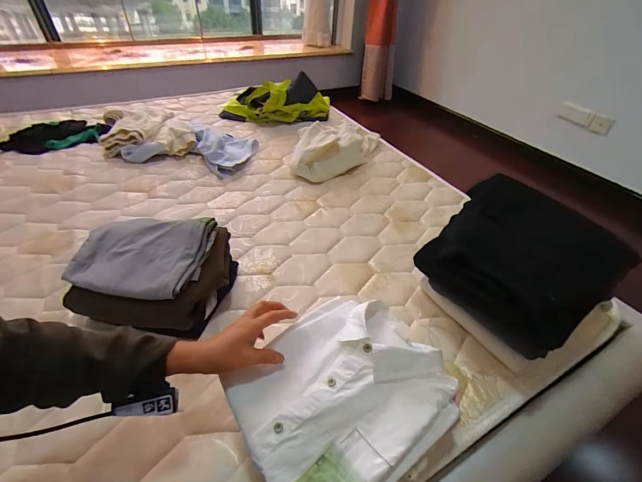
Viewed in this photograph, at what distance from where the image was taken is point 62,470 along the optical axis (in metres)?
0.44

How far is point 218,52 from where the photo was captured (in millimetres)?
2217

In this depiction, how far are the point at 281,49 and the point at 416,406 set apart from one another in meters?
2.22

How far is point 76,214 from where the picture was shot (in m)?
0.87

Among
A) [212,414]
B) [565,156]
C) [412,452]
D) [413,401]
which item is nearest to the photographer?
[412,452]

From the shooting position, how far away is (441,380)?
436mm

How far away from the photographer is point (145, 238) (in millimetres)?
628

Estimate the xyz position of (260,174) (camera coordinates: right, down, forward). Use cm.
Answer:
(-19.6, -21.7, 101.5)

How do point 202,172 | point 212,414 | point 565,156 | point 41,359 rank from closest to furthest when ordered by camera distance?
point 41,359 < point 212,414 < point 202,172 < point 565,156

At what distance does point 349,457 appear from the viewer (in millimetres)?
372

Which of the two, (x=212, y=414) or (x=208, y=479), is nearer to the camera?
(x=208, y=479)

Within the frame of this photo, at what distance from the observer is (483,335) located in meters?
0.56

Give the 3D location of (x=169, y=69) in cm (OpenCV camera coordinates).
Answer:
(-115.8, -131.1, 238.2)

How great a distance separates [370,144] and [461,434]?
36.61 inches

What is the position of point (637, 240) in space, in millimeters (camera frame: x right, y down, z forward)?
(1627, -1, 1596)

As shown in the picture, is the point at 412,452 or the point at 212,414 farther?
the point at 212,414

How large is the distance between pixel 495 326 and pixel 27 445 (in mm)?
752

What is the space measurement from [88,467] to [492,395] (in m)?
0.62

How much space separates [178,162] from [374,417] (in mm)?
990

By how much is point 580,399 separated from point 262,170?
967 millimetres

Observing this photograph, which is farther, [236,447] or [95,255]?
[95,255]

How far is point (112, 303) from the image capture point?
568mm

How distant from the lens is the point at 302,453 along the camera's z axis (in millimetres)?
370
